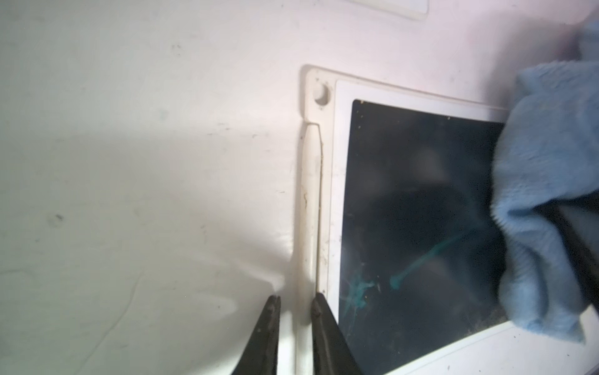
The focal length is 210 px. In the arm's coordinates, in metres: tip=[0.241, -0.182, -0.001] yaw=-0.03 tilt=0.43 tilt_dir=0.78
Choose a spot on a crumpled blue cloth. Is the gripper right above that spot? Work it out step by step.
Crumpled blue cloth: at (544, 195)
Going straight down, the gripper lands at: (296, 303)
Error right in the image ≈ 0.137 m
Error up in the image ≈ 0.041 m
Image right, in the arm's axes = (cos(yaw), sin(yaw)) = (cos(-0.03), sin(-0.03)) = (1.000, -0.030)
Image up, in the arm's axes = (-sin(yaw), cos(yaw)) = (0.030, 1.000)
Move = error right × image right + error up × image up = 0.137 × (1.000, -0.030) + 0.041 × (0.030, 1.000) = (0.138, 0.037) m
Goal = tip + move = (0.241, -0.182) + (0.138, 0.037) = (0.379, -0.145) m
Length of the move = √(0.138² + 0.037²) = 0.143 m
Lined up (within 0.02 m)? 0.143 ≥ 0.02, so no
